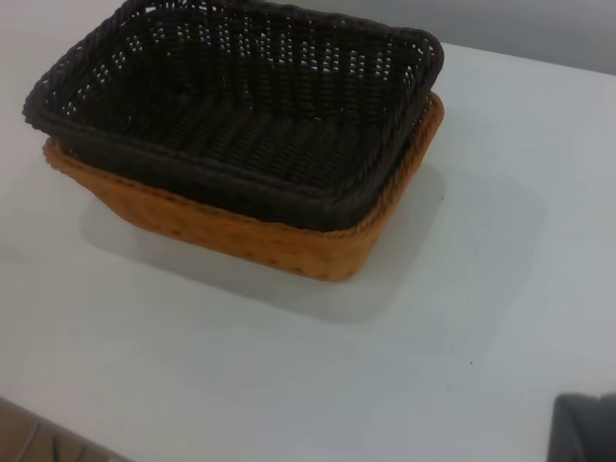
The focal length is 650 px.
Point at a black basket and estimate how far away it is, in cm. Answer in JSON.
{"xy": [270, 112], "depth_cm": 65.4}
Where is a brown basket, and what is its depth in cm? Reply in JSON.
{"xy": [327, 256], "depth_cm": 48.5}
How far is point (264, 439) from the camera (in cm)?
45.4
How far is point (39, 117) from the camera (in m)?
0.495
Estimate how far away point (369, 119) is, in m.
0.614
